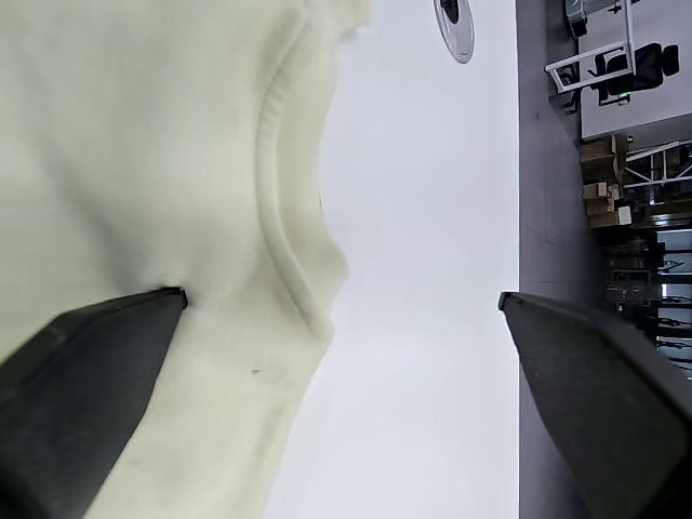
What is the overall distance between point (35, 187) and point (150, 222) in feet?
0.086

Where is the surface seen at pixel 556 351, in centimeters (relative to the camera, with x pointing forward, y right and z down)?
(7.4, 4.7, 1.6)

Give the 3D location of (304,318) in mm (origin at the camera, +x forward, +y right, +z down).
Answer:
(138, -17, 16)

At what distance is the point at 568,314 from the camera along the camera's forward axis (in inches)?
2.76

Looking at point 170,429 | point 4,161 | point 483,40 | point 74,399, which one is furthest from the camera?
point 483,40

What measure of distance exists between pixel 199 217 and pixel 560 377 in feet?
0.346

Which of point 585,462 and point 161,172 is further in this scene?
point 161,172

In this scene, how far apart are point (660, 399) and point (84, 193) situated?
13.0 cm

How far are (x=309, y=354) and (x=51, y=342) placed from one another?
0.098 meters

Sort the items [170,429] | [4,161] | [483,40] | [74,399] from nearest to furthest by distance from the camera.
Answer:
[74,399]
[4,161]
[170,429]
[483,40]

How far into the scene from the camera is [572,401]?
0.069 meters

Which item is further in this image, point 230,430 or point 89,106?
point 230,430

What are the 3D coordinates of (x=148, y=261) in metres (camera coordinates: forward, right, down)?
(0.095, -0.057, -0.005)

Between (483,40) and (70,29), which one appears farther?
(483,40)

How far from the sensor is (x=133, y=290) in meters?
0.093

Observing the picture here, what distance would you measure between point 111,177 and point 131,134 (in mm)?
14

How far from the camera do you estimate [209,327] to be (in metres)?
0.106

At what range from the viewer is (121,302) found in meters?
0.073

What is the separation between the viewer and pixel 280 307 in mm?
129

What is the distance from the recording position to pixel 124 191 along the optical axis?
0.300ft

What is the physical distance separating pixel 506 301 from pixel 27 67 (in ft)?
0.469

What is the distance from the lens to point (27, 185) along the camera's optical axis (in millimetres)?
81

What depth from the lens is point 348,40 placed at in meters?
0.169
